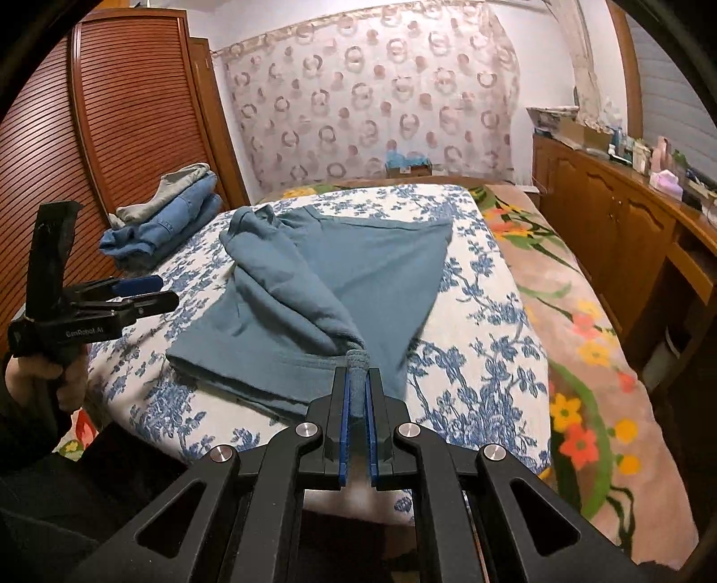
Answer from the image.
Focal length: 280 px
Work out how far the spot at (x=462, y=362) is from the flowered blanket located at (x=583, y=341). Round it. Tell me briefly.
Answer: Around 0.49 meters.
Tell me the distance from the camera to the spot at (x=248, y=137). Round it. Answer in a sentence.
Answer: It's 1.93 meters away.
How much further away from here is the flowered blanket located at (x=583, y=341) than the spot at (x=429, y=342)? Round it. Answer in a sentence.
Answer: The flowered blanket located at (x=583, y=341) is 0.25 meters farther back.
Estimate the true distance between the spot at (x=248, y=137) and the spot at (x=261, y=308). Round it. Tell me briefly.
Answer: Approximately 2.37 meters.
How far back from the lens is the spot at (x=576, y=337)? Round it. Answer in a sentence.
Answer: That's 0.46 meters.
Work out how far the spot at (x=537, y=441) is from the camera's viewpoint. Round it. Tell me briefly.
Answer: Somewhere near 0.12 meters.
